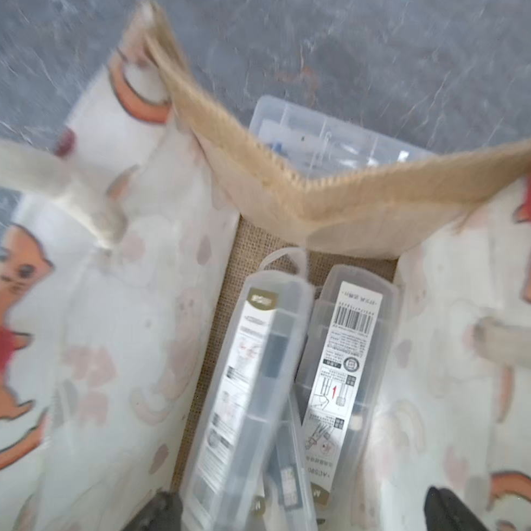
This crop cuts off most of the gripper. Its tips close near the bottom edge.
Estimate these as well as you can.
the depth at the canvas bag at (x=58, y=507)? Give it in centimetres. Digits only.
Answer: 12.9
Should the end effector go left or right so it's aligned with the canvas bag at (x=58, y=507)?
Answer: left
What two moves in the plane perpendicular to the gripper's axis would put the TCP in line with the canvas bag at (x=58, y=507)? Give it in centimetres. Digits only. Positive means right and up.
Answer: [-8.8, -3.0]
